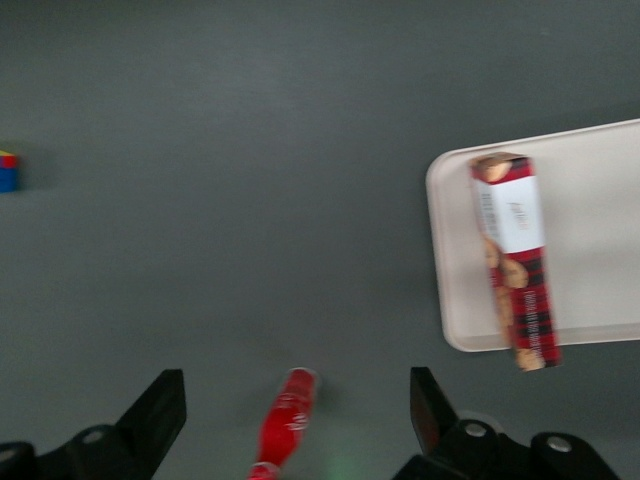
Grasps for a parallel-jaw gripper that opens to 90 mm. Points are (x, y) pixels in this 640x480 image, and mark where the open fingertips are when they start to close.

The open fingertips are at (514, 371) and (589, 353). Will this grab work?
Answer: No

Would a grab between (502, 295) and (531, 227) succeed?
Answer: No

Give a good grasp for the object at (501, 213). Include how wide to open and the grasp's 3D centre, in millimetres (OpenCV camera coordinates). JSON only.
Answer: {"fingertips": [[485, 269], [548, 256]], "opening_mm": 68, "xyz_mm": [220, 20, 439]}

